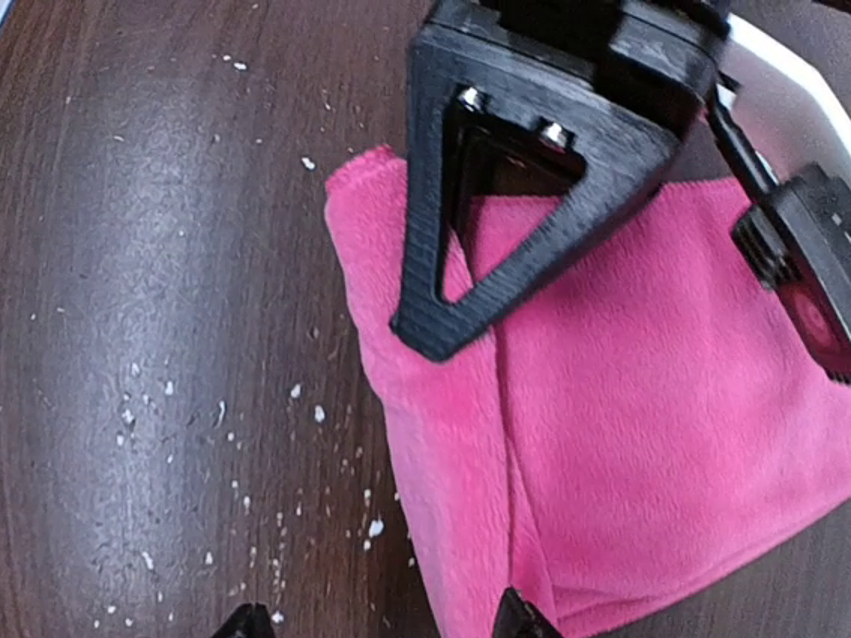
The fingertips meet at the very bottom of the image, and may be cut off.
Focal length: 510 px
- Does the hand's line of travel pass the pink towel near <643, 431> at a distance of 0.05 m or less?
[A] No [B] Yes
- A
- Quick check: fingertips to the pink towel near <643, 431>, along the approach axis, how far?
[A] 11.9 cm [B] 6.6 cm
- B
